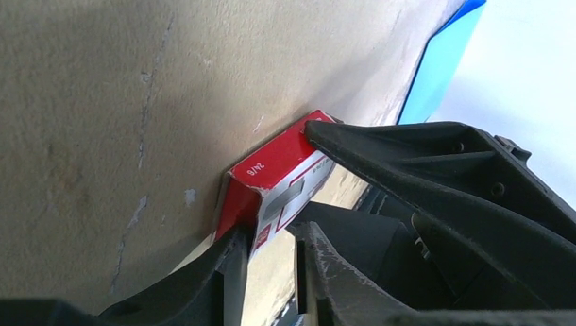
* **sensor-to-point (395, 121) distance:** 17.5 inches
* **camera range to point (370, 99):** 11.2 inches
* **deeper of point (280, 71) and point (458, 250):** point (458, 250)
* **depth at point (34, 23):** 2.4 inches
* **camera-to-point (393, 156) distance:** 6.5 inches
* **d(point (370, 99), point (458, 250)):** 5.3 inches
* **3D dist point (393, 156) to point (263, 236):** 2.4 inches
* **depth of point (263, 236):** 6.1 inches
